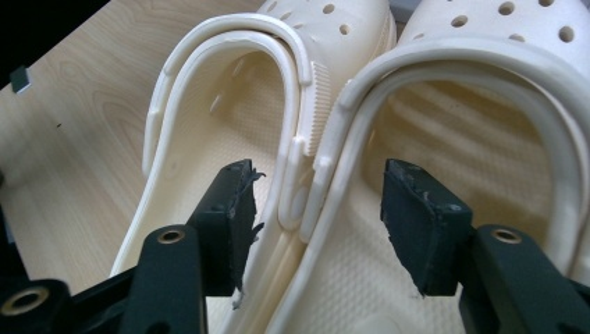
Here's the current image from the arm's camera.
measured depth of the straps at (304,61) (inches): 4.4
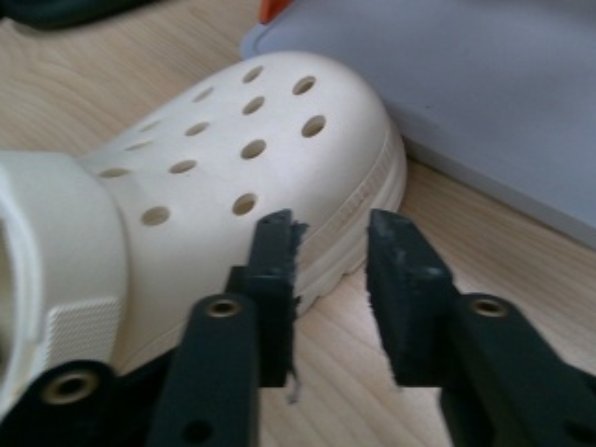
measured depth of pixel (537,54) (inches): 7.9
